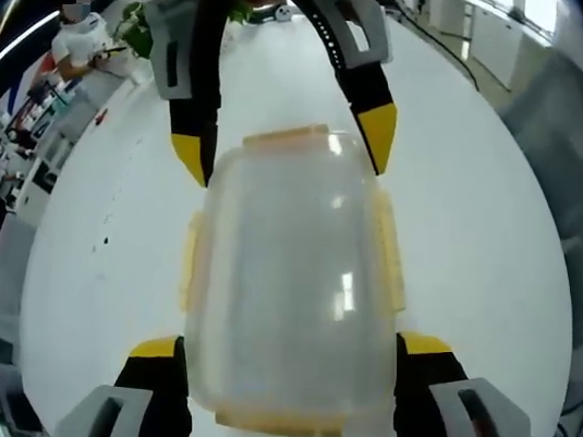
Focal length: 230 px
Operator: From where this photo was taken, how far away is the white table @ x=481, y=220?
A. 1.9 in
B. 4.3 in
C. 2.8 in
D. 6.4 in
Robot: D
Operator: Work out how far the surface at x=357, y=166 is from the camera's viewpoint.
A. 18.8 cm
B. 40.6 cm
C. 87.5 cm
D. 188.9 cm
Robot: A
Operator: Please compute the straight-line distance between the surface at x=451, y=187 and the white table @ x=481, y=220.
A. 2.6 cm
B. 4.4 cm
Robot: B
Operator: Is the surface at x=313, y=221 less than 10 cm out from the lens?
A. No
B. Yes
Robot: A
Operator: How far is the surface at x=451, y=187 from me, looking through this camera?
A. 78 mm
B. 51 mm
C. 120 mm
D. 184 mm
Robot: D
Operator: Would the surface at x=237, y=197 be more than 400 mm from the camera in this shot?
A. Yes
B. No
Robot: B
